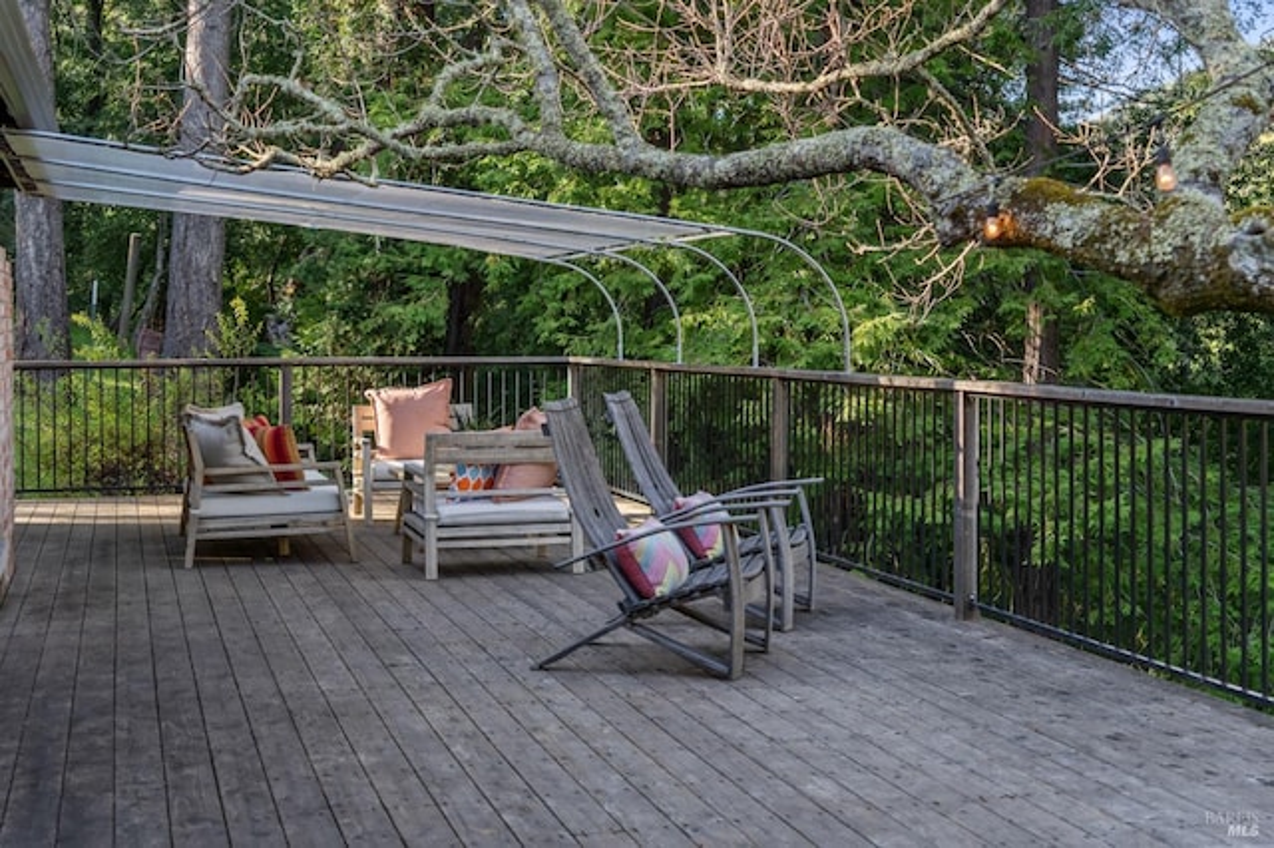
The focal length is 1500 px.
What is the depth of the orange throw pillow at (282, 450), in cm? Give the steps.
Endpoints: (271, 425), (293, 483)
Physical size ≈ 35.7 cm
Size in pixels = √((293 − 271)² + (483 − 425)²) = 62 px
Distance from the camera = focal length × physical size / size in pixels = 1500 × 35.7 / 62 = 863.7 cm
